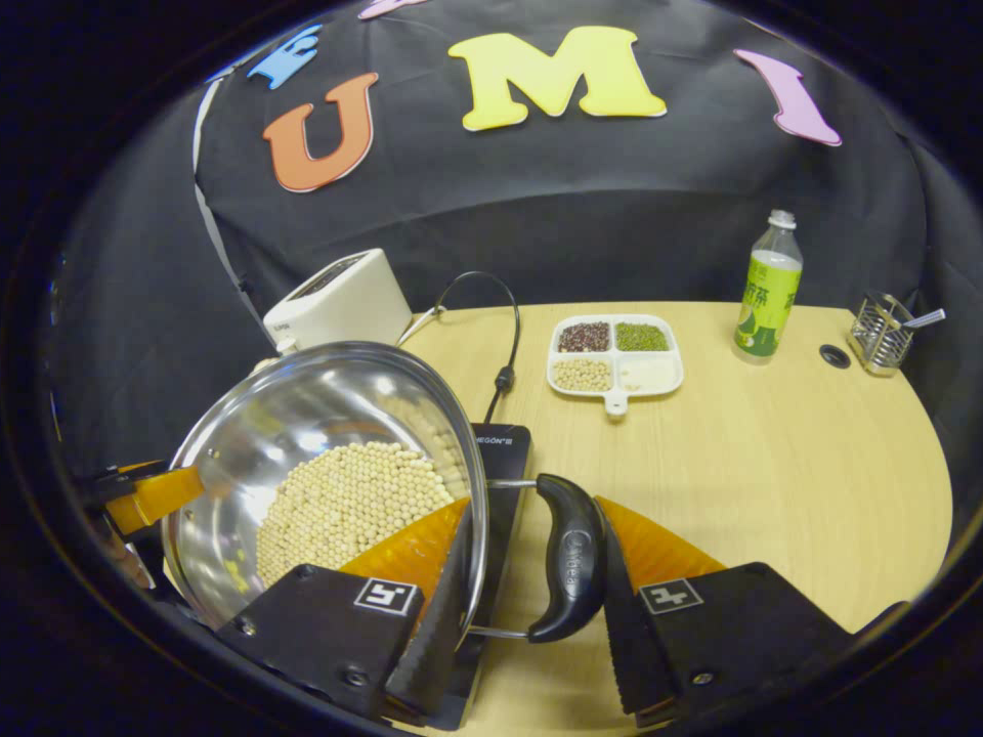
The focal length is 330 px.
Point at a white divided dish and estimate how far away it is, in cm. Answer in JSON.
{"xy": [645, 370], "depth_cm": 37.5}
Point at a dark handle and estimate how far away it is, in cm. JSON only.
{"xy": [578, 540], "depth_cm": 10.3}
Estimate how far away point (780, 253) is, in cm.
25.3
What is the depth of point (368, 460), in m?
0.221
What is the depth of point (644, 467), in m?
0.288
